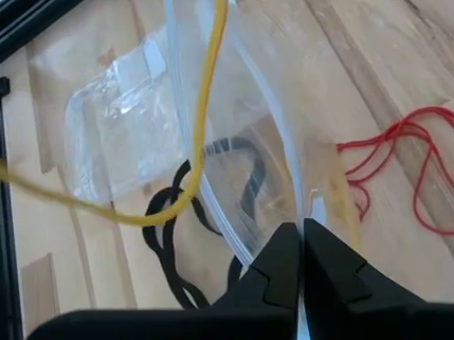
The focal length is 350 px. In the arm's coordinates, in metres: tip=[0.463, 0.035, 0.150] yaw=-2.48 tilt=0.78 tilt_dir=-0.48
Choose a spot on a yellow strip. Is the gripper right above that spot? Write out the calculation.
Yellow strip: at (35, 190)
Going straight down, the gripper lands at: (360, 270)
Gap right in the picture: about -0.338 m
Gap up in the picture: about 0.091 m
Picture right, in the arm's axes = (cos(yaw), sin(yaw)) = (cos(-2.48), sin(-2.48)) = (-0.789, -0.614)
Picture up, in the arm's axes = (-sin(yaw), cos(yaw)) = (0.614, -0.789)
Move = gap right * picture right + gap up * picture up = -0.338 * (-0.789, -0.614) + 0.091 * (0.614, -0.789) = (0.323, 0.136) m
Goal = tip + move = (0.463, 0.035) + (0.323, 0.136) = (0.786, 0.171) m
Length of the move = sqrt(0.323^2 + 0.136^2) = 0.350 m
Lined up (within 0.02 m)? 0.350 >= 0.02, so no
